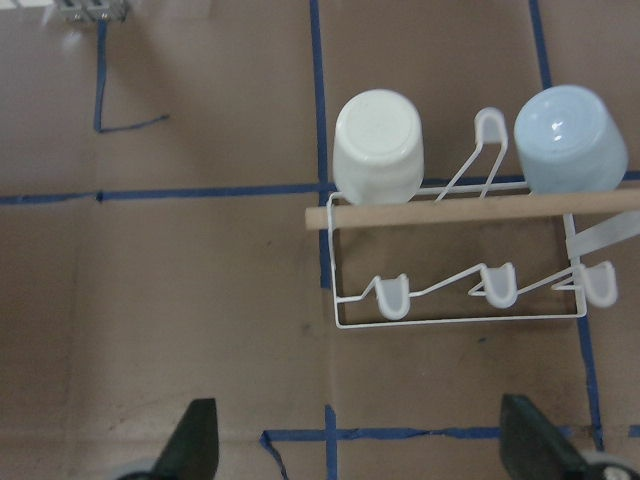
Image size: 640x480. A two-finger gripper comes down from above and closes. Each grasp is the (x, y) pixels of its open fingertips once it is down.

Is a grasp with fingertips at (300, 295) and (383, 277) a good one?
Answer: No

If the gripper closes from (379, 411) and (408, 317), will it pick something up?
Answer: No

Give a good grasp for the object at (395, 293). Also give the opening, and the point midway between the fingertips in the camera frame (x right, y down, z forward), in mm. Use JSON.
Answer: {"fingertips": [[357, 300], [420, 297]], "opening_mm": 43, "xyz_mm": [45, 40, 316]}

